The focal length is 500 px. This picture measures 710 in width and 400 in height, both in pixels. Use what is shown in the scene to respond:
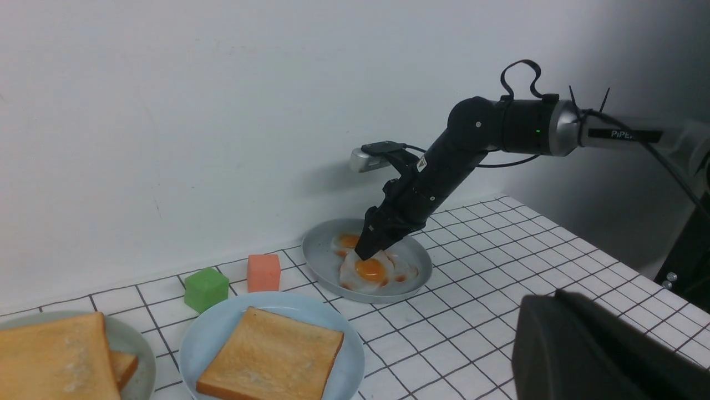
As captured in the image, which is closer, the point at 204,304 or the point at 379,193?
the point at 204,304

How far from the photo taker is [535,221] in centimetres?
95.0

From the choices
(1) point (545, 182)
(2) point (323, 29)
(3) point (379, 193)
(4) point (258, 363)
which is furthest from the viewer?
(1) point (545, 182)

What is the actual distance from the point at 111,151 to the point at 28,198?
0.09 m

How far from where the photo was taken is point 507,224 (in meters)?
0.92

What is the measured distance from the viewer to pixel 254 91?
0.57 meters

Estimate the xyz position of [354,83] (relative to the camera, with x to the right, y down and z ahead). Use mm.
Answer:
(-5, -159, 649)

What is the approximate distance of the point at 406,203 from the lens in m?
0.60

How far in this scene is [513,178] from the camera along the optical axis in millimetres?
1002

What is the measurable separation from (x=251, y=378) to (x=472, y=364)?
0.880ft

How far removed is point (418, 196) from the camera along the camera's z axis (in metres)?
0.59

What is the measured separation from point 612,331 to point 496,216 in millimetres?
870

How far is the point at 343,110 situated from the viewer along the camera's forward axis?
0.66m

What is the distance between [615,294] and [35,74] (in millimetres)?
804

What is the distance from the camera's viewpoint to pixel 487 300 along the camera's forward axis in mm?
716

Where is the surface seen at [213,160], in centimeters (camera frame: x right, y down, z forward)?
(-16.7, -5.3, 58.2)

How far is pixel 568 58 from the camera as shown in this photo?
2.958 feet

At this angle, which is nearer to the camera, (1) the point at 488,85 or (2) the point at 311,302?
(2) the point at 311,302

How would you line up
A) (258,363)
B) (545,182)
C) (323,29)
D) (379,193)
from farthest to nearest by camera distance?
1. (545,182)
2. (379,193)
3. (323,29)
4. (258,363)

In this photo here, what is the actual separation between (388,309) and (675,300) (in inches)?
19.41

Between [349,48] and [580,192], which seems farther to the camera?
[580,192]

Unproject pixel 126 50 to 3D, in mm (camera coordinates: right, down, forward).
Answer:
(-218, -147, 475)

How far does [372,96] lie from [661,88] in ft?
2.83
